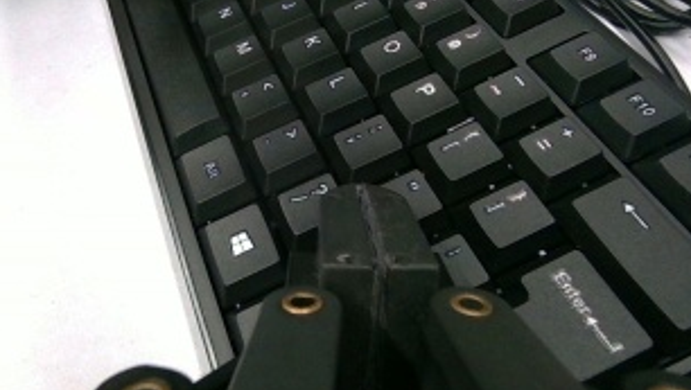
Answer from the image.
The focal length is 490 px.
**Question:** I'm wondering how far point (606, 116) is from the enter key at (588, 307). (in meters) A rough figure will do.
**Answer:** 0.05 m.

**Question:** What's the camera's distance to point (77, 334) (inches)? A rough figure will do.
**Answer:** 5 in.

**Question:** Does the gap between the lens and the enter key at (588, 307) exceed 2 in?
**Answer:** Yes.

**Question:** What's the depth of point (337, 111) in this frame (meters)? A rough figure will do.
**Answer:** 0.13 m.

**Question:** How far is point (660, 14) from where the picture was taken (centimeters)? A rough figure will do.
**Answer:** 15 cm.

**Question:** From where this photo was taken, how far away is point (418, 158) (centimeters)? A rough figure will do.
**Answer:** 12 cm.

